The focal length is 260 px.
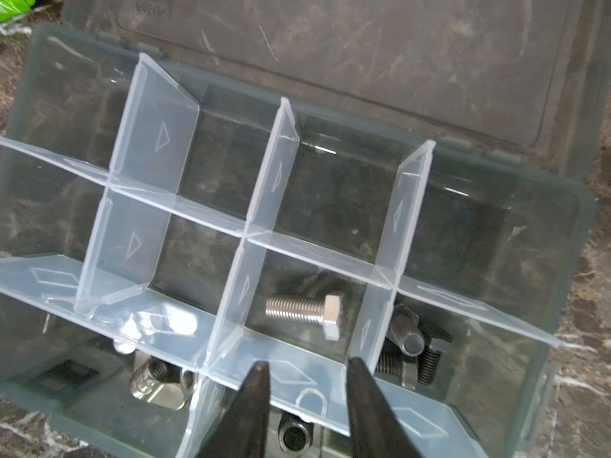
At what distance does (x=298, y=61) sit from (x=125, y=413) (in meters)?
0.236

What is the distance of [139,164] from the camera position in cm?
14.1

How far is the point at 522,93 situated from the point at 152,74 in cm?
21.8

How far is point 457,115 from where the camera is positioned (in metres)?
0.164

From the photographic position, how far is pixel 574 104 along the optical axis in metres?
0.157

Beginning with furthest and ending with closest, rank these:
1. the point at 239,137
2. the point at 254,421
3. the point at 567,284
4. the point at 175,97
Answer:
1. the point at 239,137
2. the point at 175,97
3. the point at 567,284
4. the point at 254,421

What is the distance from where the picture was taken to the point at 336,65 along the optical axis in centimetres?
17.2

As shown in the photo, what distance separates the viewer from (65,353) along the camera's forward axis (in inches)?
7.16

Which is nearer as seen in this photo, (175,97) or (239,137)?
(175,97)

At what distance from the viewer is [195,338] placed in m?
0.145

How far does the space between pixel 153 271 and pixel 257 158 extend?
10.4 cm

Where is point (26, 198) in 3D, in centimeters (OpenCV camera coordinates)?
(-17.0, -1.7, 15.9)

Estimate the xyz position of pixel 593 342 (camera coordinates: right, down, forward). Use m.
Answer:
(0.180, 0.066, 0.158)

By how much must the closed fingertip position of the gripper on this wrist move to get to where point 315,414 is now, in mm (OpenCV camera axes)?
(4, 29, 23)

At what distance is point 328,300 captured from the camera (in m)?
0.155

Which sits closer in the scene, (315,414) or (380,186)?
(315,414)

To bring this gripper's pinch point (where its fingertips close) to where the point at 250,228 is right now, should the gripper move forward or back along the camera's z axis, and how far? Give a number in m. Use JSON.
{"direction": "forward", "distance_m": 0.027}

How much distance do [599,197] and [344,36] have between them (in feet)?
0.617

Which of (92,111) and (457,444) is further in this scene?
(92,111)

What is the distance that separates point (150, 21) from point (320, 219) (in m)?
0.182

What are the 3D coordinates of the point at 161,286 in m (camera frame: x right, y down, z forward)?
(-0.101, 0.038, 0.184)

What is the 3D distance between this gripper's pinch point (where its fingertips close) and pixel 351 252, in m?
0.090

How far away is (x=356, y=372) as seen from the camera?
0.277 feet

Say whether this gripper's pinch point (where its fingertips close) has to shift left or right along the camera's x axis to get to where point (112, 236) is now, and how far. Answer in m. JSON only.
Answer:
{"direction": "left", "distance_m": 0.103}

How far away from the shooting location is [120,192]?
126 mm

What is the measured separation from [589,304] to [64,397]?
0.319m

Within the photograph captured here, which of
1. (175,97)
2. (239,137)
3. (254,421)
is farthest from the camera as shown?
(239,137)
